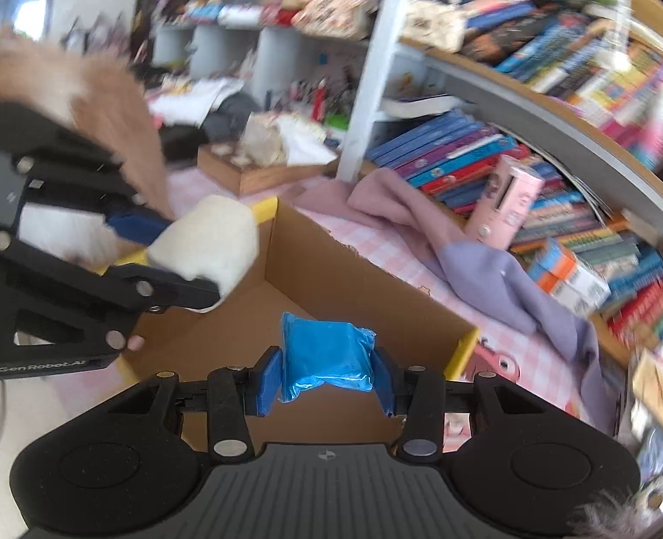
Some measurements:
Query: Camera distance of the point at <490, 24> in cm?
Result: 39.1cm
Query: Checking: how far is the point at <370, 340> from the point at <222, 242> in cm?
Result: 8.0cm
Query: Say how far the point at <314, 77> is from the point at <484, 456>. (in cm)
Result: 106.1cm
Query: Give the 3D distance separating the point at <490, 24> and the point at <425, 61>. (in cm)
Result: 18.1cm
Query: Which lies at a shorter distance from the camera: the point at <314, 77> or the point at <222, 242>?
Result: the point at <222, 242>
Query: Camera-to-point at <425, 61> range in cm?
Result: 55.1cm
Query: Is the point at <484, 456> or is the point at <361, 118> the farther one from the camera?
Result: the point at <361, 118>
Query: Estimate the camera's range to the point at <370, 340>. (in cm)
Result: 13.9cm
